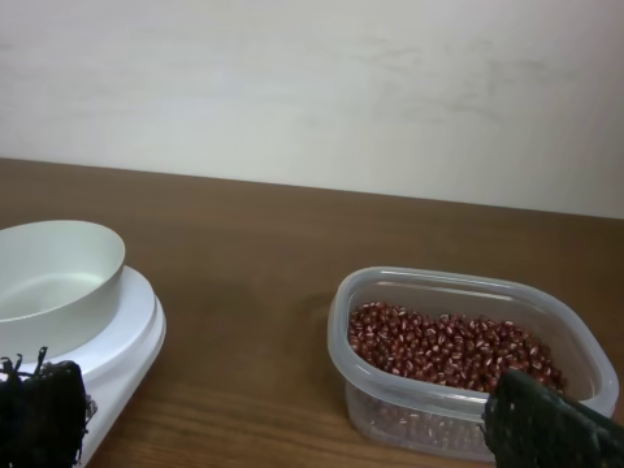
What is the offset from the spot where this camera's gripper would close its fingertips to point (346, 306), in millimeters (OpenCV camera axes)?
(27, 12, 183)

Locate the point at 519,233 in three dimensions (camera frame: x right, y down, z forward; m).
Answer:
(0.262, -0.001, 0.544)

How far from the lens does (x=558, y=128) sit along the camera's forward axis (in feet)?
1.824

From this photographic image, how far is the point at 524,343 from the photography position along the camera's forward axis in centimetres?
29.2

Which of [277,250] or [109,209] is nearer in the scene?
[277,250]

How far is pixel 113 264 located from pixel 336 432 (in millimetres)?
197

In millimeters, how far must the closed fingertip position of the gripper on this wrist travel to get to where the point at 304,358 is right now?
248

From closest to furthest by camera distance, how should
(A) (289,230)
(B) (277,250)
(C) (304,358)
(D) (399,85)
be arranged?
1. (C) (304,358)
2. (B) (277,250)
3. (A) (289,230)
4. (D) (399,85)

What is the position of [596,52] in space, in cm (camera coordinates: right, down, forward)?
(33.6, -21.5, 51.1)

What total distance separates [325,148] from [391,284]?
0.333m

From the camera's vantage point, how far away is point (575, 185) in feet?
1.933

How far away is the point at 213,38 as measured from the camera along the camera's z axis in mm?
551

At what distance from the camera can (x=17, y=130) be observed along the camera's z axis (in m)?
0.643

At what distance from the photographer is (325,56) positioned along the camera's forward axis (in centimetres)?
54.7

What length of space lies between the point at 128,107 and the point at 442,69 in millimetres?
442

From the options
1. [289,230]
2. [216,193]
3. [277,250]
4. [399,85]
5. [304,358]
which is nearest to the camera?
[304,358]

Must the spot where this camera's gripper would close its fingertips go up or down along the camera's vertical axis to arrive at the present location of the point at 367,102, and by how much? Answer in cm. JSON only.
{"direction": "up", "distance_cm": 21.1}

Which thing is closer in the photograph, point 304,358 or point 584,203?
point 304,358

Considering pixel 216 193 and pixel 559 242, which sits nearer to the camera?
pixel 559 242

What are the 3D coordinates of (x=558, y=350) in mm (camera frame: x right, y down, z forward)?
(161, 76, 282)

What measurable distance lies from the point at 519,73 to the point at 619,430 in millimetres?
556

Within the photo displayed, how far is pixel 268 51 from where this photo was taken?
1.810ft

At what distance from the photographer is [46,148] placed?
652 mm

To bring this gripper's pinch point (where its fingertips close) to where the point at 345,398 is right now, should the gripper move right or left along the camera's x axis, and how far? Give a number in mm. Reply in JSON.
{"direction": "right", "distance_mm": 28}

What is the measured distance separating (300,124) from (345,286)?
356 millimetres

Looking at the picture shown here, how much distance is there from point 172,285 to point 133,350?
122 mm

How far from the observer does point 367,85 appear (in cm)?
55.8
